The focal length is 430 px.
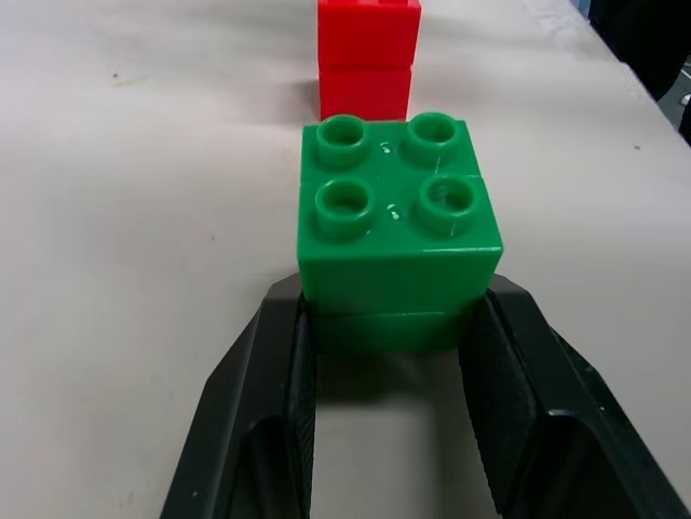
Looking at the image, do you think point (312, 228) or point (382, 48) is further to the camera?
point (382, 48)

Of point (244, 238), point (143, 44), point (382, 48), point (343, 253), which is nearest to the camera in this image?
point (343, 253)

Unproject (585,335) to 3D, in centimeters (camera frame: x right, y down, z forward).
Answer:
(4.5, 1.5, 7.9)

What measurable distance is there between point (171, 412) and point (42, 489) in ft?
0.075

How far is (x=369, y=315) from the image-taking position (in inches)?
3.26

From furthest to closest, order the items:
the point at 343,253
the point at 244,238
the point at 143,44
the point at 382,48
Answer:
the point at 143,44 > the point at 382,48 > the point at 244,238 > the point at 343,253

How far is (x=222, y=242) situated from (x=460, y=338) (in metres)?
0.059

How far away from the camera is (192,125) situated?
13.6 centimetres

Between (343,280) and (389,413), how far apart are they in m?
0.026

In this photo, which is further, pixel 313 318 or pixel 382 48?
pixel 382 48

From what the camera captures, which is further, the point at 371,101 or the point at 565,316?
the point at 371,101

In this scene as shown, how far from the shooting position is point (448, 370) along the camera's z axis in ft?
0.274

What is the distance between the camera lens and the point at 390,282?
7.6 centimetres

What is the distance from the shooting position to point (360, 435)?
7.6cm

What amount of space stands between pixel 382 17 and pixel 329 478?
0.398 ft

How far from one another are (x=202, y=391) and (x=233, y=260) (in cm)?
3.3

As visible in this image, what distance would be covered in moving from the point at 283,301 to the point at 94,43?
0.157m

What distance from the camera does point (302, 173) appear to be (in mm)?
83

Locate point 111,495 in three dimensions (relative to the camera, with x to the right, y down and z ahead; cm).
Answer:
(-3.9, 4.0, 7.0)

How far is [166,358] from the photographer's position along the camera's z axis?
84mm

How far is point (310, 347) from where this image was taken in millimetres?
83

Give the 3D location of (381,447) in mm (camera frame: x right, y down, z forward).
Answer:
(6, 34, 75)

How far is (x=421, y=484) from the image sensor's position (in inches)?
2.83
